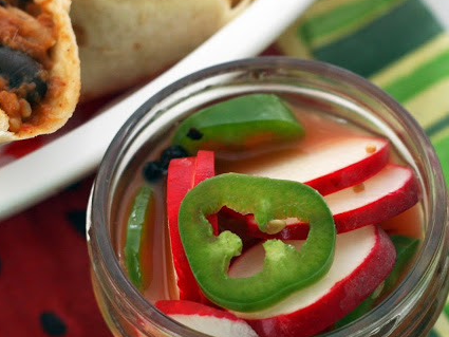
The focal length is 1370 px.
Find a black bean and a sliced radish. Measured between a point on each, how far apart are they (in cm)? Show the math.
Black bean: pixel (17, 70), depth ≈ 28.4 cm
Sliced radish: pixel (359, 204), depth ≈ 25.2 cm
Difference across the image ≈ 7.3 cm
Depth difference = 28.4 - 25.2 = 3.2 cm
Straight-line distance = √(difference across the image² + depth difference²) = √(7.3² + 3.2²) = 8.0 cm
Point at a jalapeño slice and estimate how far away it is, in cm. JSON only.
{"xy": [277, 253], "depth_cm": 24.1}
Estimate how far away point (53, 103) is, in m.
0.28
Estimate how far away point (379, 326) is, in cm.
24.3
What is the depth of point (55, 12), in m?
0.29
